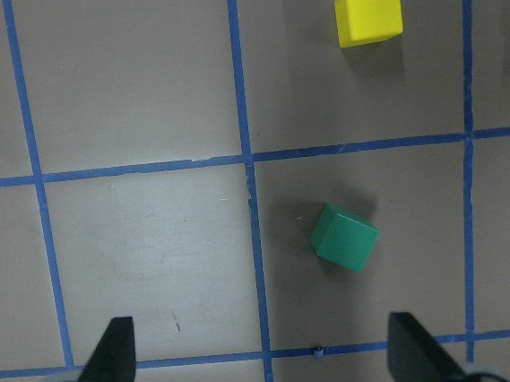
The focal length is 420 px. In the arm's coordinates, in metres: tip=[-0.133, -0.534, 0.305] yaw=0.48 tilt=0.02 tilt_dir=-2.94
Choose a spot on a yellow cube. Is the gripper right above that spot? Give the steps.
Yellow cube: at (367, 9)
Going straight down, the gripper lands at: (244, 196)
Gap right in the image: about 0.117 m
Gap up in the image: about 0.184 m
Image right, in the arm's axes = (cos(yaw), sin(yaw)) = (cos(0.48), sin(0.48)) = (0.887, 0.462)
Image up, in the arm's axes = (-sin(yaw), cos(yaw)) = (-0.462, 0.887)
Move = gap right * image right + gap up * image up = 0.117 * (0.887, 0.462) + 0.184 * (-0.462, 0.887) = (0.019, 0.217) m
Target = tip + move = (-0.133, -0.534) + (0.019, 0.217) = (-0.114, -0.317) m
Length of the move = sqrt(0.019^2 + 0.217^2) = 0.218 m
Lined up (within 0.02 m)? 0.218 >= 0.02, so no
